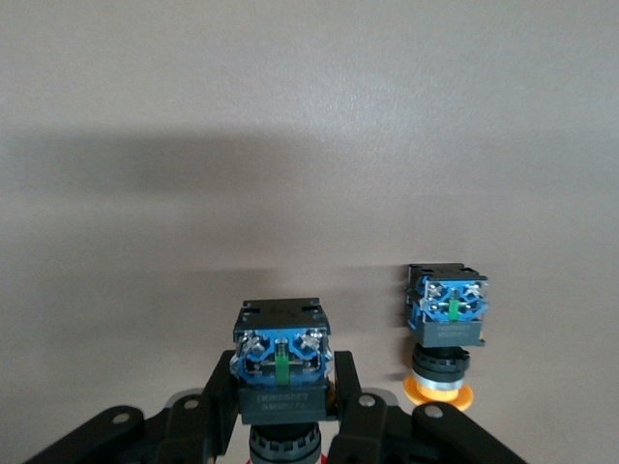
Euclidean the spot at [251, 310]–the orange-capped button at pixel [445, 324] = 0.102 metres
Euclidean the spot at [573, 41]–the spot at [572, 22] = 0.009 metres
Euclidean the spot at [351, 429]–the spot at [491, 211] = 0.154 metres
